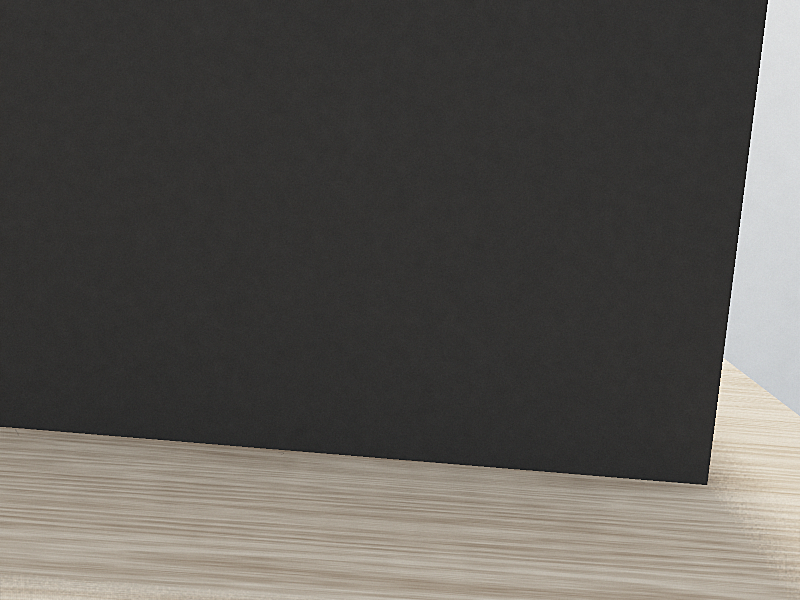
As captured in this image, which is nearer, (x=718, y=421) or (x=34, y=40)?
(x=34, y=40)

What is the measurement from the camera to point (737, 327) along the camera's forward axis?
2.788 m

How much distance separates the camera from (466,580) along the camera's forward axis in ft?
1.097

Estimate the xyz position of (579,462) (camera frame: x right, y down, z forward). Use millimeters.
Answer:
(58, 53, 437)

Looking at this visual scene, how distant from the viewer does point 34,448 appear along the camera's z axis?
41.4cm

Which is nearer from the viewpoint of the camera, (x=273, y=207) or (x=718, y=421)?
(x=273, y=207)

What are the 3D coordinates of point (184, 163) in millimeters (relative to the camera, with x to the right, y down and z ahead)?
(-67, -43, 422)

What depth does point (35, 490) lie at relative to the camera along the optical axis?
0.375m

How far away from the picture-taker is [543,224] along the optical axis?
1.395ft

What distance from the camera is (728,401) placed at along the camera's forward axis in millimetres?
569

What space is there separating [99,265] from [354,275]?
0.081m

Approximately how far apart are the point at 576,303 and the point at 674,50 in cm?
8.4

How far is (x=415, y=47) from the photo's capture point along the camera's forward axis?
41.7cm

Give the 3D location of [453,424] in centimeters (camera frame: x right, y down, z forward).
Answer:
(1.7, 4.0, 43.5)

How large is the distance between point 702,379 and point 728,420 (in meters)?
0.108

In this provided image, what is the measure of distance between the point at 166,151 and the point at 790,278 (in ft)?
8.164

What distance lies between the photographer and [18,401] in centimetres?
43.4

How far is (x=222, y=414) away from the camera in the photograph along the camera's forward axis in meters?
0.435

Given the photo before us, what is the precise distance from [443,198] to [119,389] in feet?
0.395

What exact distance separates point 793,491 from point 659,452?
0.152 feet
